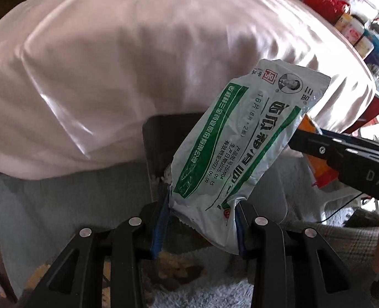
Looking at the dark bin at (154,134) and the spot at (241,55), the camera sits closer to the spot at (241,55).
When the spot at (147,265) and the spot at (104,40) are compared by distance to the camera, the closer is the spot at (104,40).
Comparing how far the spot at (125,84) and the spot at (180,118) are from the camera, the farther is the spot at (180,118).
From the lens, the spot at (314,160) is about 4 inches away.
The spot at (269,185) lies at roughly 9 inches from the camera.
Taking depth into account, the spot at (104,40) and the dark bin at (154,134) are 6 inches apart.
